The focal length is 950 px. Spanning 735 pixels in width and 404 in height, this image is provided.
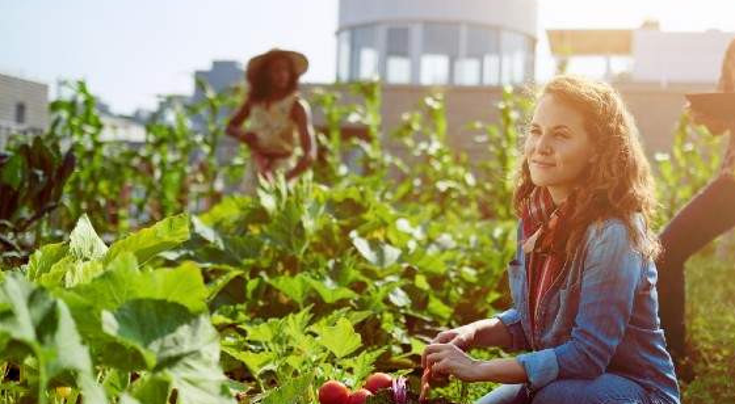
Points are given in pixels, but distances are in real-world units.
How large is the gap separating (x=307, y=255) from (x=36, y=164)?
108cm

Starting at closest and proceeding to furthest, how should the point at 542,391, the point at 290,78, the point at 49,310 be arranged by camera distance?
1. the point at 49,310
2. the point at 542,391
3. the point at 290,78

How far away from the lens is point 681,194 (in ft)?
24.8

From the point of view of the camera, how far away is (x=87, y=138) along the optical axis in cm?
726

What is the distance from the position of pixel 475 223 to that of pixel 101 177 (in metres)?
2.92

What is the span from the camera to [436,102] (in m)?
8.23

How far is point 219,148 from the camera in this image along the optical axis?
659 inches

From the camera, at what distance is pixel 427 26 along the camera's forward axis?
77.8 ft

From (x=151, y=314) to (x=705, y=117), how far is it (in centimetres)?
290

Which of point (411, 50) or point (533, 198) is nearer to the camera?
point (533, 198)

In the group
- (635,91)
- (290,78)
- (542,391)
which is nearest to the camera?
(542,391)

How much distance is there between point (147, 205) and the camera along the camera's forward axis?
8714 millimetres

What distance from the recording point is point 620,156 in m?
2.17

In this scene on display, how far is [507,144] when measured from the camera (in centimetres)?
770

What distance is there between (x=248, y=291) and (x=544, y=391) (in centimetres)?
144

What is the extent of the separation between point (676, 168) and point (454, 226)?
14.2 feet

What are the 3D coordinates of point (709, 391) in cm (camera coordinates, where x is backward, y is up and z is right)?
(-283, -58, 104)

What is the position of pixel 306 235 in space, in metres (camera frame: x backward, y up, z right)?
(-3.67, -0.13, -0.24)

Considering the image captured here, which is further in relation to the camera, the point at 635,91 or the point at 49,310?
the point at 635,91

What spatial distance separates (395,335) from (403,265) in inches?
26.3

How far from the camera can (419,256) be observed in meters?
3.82

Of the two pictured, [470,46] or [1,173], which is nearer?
[1,173]

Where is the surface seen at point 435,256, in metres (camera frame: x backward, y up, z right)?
(-3.95, -0.23, 0.28)
